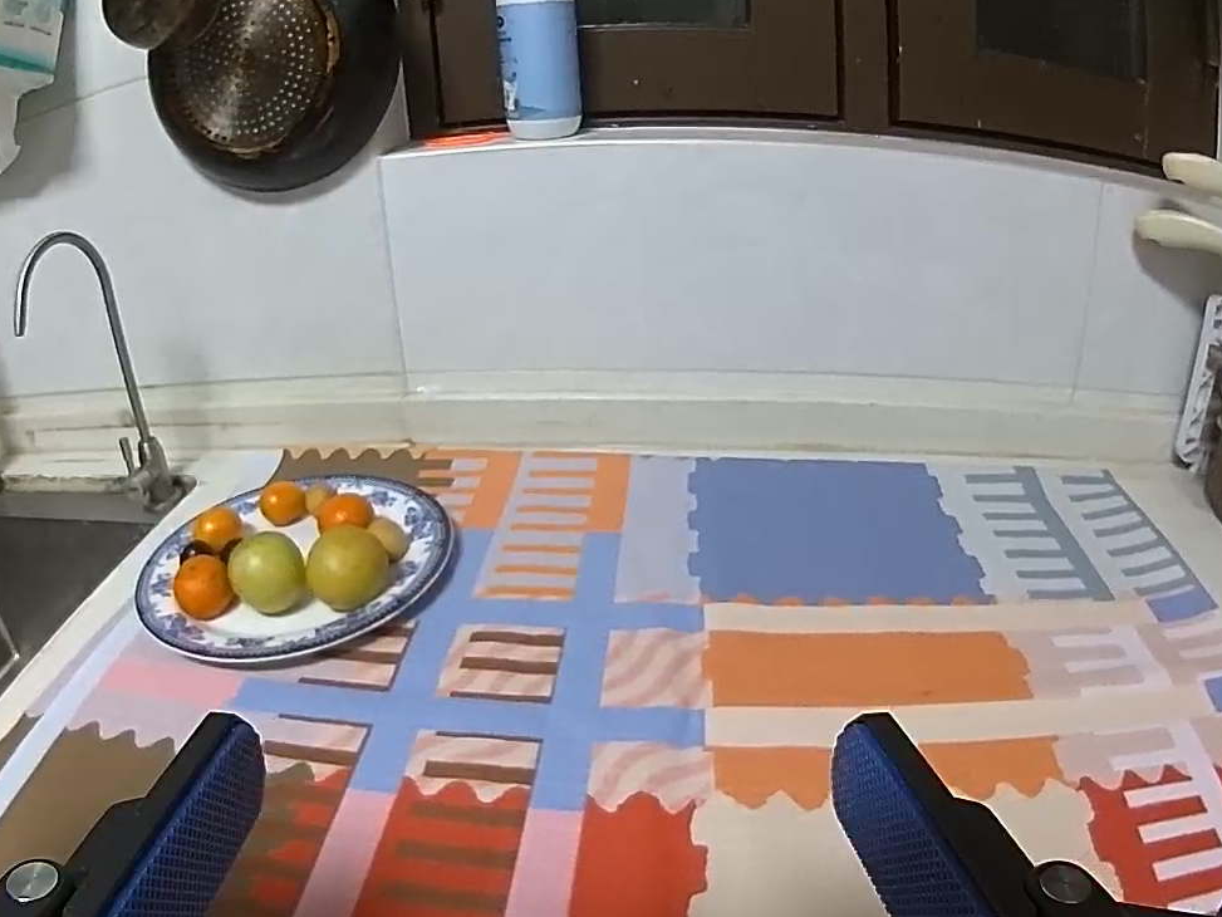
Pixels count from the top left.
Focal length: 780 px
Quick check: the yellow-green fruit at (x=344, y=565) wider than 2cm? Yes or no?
yes

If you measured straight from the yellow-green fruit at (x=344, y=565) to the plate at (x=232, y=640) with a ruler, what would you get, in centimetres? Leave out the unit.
8.1

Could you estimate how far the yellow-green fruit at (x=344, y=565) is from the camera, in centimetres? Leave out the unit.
43.3

